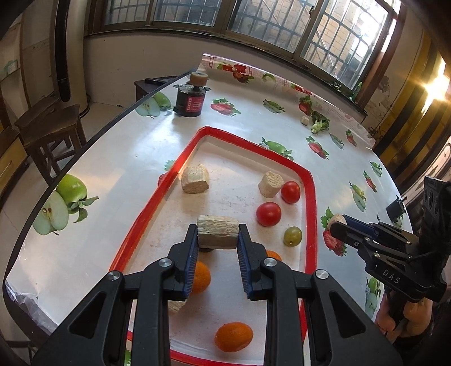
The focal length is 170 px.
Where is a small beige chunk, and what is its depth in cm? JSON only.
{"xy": [216, 231], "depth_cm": 11.1}
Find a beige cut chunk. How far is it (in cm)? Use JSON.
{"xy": [271, 183], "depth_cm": 23.0}
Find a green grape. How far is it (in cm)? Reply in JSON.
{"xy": [293, 234], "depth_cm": 19.8}
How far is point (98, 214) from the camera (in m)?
0.17
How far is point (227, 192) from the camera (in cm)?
23.8
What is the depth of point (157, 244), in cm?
17.2
